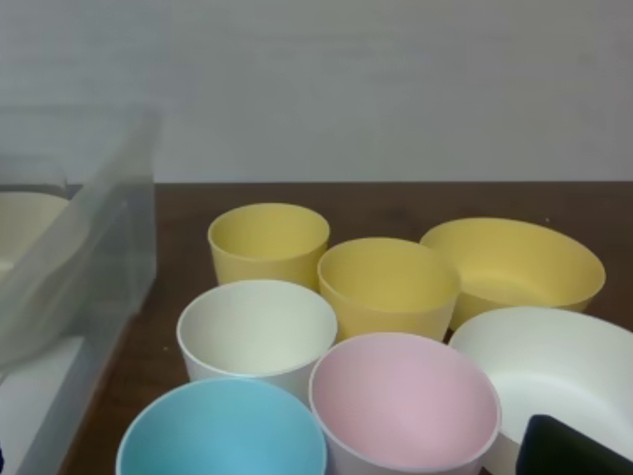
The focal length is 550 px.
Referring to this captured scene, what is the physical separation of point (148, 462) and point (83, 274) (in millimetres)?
117

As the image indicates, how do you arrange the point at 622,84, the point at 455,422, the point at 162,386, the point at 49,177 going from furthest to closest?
the point at 622,84 → the point at 49,177 → the point at 162,386 → the point at 455,422

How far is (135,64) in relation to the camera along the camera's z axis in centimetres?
55.3

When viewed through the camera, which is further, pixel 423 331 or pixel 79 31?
pixel 79 31

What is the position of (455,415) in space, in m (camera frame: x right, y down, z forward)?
(0.061, 0.078, 0.246)

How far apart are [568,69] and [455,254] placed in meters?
0.262

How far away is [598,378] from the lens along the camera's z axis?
1.095 feet

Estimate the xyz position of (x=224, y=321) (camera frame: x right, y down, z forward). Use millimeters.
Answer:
(-50, 46, 291)

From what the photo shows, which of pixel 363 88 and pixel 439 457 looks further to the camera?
pixel 363 88

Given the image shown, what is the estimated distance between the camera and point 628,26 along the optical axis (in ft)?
1.839

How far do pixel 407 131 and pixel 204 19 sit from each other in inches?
9.48

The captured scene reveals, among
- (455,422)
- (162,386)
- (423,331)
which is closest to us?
(455,422)

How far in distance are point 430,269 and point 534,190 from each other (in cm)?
33.3

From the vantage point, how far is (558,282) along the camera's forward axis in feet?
1.374

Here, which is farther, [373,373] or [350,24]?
[350,24]

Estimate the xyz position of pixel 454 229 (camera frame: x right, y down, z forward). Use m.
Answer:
(0.105, -0.006, 0.440)

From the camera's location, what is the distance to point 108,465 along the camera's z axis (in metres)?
0.281

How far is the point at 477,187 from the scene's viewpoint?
0.618 metres

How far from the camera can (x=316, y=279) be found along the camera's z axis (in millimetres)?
328

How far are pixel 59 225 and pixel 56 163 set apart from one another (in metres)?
0.203

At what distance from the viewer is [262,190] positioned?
0.605 meters

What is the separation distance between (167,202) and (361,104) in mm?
231

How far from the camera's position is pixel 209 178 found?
620mm
